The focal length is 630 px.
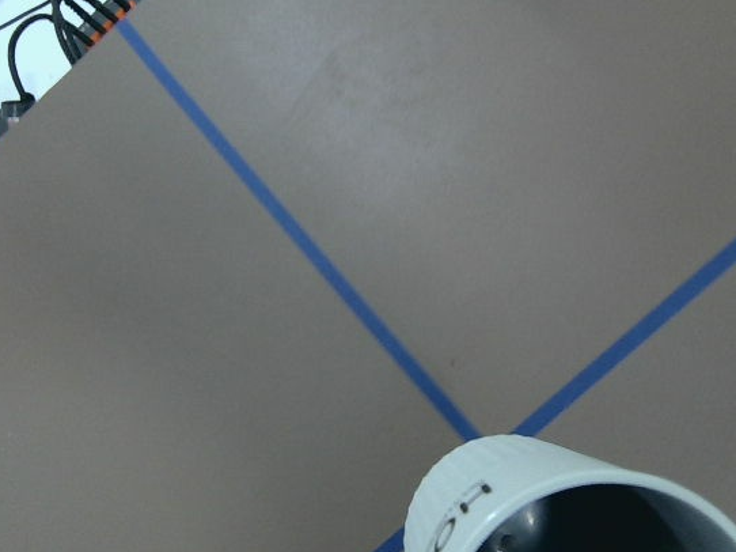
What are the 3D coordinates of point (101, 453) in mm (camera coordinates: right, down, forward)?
(-173, 115, 408)

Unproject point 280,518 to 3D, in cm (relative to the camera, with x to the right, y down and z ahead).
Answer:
(-5.3, 14.6, 37.5)

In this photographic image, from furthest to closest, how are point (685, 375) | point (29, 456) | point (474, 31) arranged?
point (29, 456), point (474, 31), point (685, 375)

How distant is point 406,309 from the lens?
0.38 meters

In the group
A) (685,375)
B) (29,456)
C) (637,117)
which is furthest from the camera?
(29,456)

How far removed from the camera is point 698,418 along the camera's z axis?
332 mm

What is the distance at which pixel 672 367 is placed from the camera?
1.111 feet

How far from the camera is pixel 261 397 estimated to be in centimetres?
38.5

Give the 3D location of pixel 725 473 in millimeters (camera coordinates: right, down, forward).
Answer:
(189, 104, 325)

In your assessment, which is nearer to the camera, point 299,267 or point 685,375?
point 685,375

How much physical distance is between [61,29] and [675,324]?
50.1cm

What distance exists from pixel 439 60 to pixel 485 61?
0.03 metres

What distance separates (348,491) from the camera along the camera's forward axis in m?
0.37

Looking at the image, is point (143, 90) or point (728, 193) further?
point (143, 90)

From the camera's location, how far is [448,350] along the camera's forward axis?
0.37 m

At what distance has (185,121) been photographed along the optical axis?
1.363 ft

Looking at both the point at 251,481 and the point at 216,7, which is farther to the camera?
the point at 216,7

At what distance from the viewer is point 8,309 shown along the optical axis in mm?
425

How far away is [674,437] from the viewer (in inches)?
13.13

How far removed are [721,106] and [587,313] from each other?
0.456 feet

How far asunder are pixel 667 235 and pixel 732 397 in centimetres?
9.3

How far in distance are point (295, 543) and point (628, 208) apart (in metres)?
0.28

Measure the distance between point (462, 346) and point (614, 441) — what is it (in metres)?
0.10
